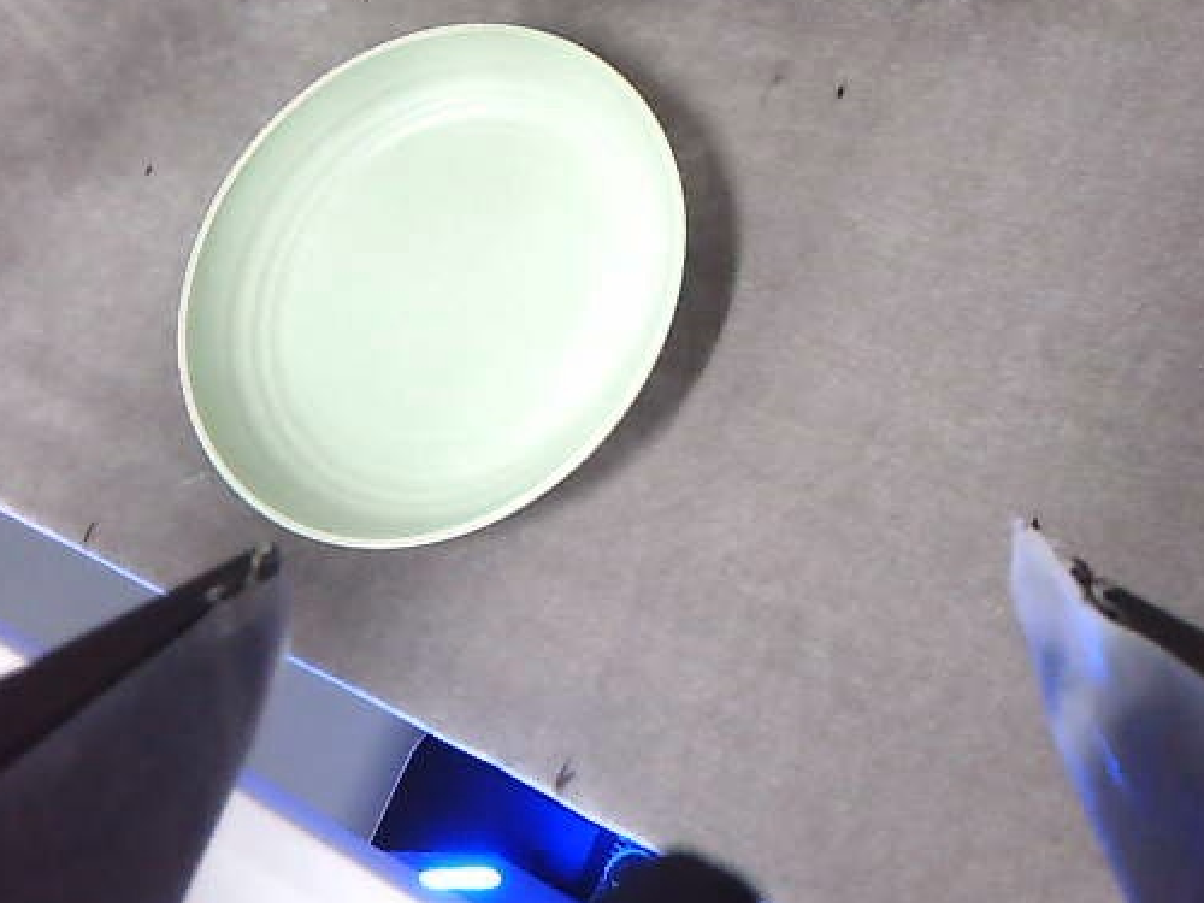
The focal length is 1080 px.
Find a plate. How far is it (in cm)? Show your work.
Location: (434, 273)
Endpoints: (231, 487), (631, 86)
Apparent size = √((631 − 231)² + (487 − 86)²) = 566 px
Real size ≈ 19.5 cm
Distance = focal length × real size / apparent size = 1080 × 19.5 / 566 = 37.2 cm
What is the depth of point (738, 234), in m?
0.37
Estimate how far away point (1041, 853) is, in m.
0.29
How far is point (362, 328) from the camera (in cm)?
40.2
